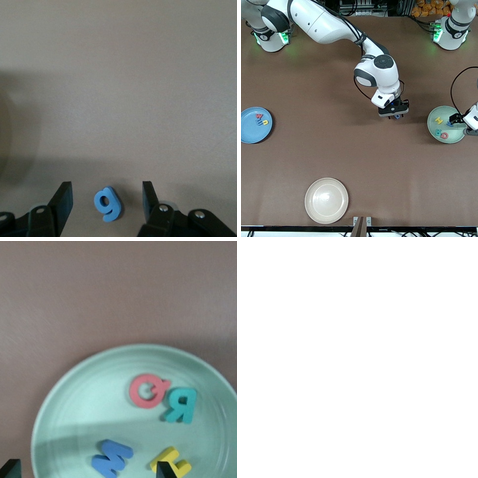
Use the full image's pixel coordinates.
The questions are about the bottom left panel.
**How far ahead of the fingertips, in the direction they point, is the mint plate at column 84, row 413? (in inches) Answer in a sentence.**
The approach-axis offset between the TCP and the mint plate at column 84, row 413 is 2.4 in.

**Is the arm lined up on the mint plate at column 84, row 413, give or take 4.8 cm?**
Yes

